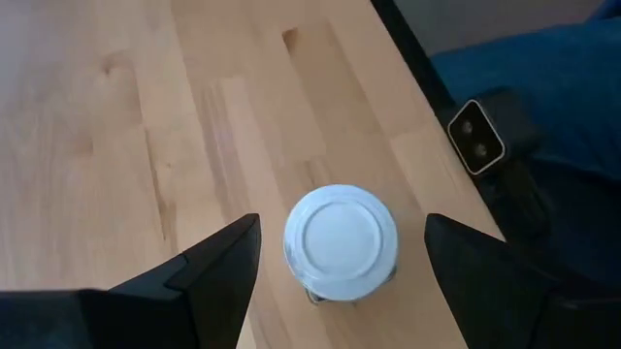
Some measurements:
The Euclidean distance from the gripper fingertips to the white-lidded jar is 0.7 centimetres.
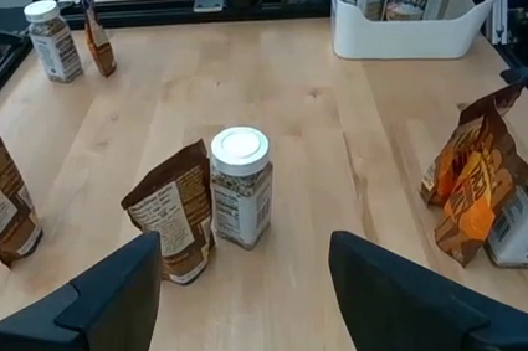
The Euclidean distance from the gripper fingertips to the white-lidded jar @ (242, 168) is 19.2 centimetres.
